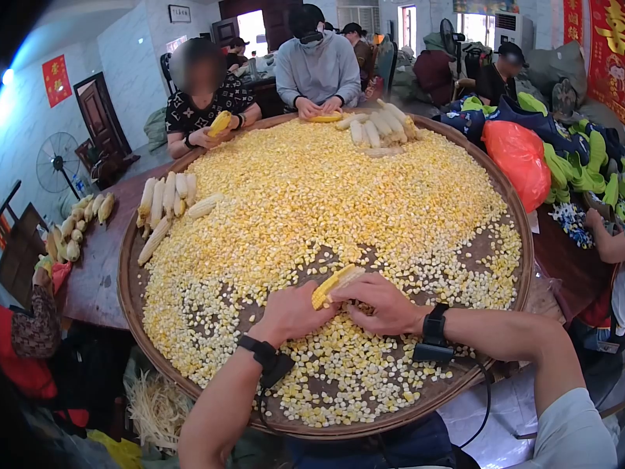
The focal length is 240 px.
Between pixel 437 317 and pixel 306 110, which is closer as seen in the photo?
pixel 437 317

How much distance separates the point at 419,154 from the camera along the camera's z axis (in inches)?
27.85

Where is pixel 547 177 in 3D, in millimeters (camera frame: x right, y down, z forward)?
(652, -159, 411)

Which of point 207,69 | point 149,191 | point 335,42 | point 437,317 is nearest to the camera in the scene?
point 437,317

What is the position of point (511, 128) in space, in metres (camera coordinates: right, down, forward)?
(0.559, -0.305, 0.456)

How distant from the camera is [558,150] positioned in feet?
1.626

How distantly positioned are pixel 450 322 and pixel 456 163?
549 mm

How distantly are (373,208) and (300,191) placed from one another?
7.48 inches

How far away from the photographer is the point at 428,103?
2279 millimetres

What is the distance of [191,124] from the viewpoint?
99.6cm

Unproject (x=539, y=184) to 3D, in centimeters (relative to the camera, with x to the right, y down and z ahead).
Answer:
(60.5, -13.3, 41.6)

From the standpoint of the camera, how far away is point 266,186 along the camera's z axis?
0.623m

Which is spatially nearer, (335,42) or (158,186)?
(158,186)

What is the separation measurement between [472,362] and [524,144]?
57.4cm

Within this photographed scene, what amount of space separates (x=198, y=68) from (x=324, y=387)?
48.72 inches

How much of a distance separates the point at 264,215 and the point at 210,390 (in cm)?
41.0

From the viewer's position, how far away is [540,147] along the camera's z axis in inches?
16.21

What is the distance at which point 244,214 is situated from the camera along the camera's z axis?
0.585m

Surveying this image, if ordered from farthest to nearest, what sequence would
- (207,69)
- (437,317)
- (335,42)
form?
(335,42) → (207,69) → (437,317)

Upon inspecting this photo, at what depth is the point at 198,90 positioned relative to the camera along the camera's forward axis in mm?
900

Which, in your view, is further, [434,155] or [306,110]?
[306,110]

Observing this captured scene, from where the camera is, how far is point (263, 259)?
1.727ft

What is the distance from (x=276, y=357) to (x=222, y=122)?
803 mm
